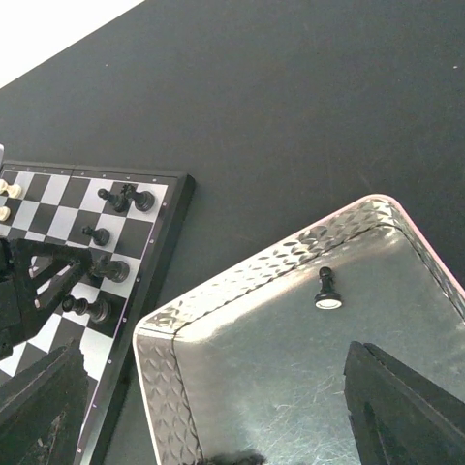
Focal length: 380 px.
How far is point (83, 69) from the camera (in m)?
0.47
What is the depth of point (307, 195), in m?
0.26
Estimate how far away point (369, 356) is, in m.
0.08
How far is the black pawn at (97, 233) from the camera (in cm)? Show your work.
Actual size: about 2.1 cm
Opposite edges: (88, 226), (107, 242)
Size in pixels = sqrt((107 - 88)^2 + (242 - 226)^2) = 25 px
Distance from the camera = focal length * actual size / size in pixels = 380 * 2.1 / 25 = 31.9 cm
